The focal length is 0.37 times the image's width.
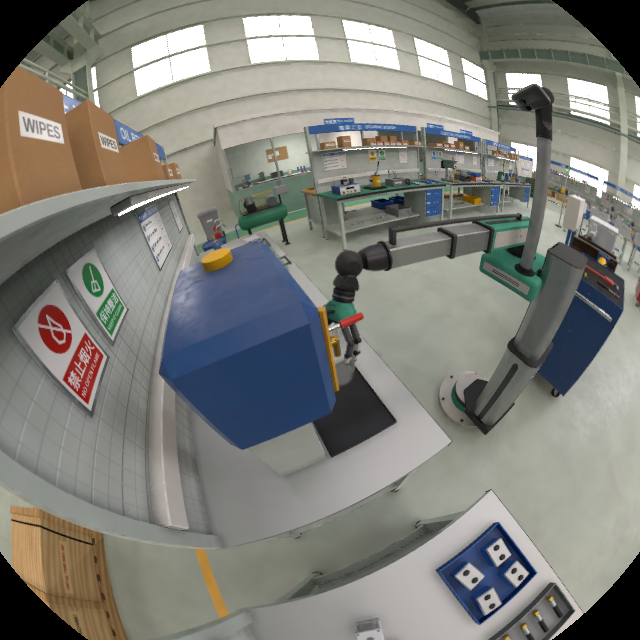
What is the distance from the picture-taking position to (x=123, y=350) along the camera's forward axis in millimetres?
483

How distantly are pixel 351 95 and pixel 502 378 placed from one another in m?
12.36

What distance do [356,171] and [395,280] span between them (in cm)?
230.9

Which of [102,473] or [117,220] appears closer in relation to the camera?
[102,473]

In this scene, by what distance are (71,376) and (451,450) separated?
1.77 metres

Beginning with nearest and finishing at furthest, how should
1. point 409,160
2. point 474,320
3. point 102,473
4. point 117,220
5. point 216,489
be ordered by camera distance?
1. point 102,473
2. point 216,489
3. point 117,220
4. point 474,320
5. point 409,160

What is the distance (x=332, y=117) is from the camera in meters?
5.04

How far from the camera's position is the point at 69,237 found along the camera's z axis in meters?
0.32

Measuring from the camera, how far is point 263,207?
374.3 centimetres

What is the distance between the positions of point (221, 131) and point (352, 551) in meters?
7.35

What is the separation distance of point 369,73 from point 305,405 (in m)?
13.71

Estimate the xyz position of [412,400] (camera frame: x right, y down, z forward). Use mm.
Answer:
(294, 256, 689)

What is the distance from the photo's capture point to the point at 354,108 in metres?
4.99

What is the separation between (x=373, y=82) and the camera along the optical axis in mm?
7150

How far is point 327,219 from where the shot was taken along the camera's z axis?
13.326 feet

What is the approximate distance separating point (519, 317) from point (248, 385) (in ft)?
9.09

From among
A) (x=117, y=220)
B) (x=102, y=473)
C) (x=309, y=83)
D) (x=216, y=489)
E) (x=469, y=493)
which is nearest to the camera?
(x=102, y=473)

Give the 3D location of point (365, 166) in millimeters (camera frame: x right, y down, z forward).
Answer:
(813, -2743, 3597)

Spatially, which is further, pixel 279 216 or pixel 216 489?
pixel 279 216

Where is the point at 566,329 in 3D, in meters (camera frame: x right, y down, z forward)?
(1.664, 0.064, 0.988)

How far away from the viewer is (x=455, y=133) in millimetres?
3700

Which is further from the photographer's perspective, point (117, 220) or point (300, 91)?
point (300, 91)

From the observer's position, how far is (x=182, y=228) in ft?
5.64
